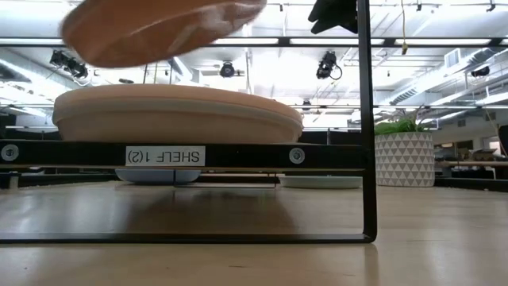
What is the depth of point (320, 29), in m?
0.44
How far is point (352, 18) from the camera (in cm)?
44.4
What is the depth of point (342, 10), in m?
0.44
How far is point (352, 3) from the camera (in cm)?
44.6
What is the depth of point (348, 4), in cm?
44.4
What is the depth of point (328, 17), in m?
0.44
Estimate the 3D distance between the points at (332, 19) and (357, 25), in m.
0.07
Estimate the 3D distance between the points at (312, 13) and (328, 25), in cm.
4.0
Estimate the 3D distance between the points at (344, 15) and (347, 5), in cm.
2.4
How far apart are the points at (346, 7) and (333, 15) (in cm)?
2.5
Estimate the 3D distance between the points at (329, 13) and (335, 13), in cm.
0.9
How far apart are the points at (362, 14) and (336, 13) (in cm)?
5.6
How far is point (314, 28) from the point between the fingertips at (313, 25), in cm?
1.4
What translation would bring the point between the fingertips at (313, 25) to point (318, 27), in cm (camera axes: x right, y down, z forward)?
1.2, -0.1, 1.1
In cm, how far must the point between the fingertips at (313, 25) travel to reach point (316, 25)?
1.7
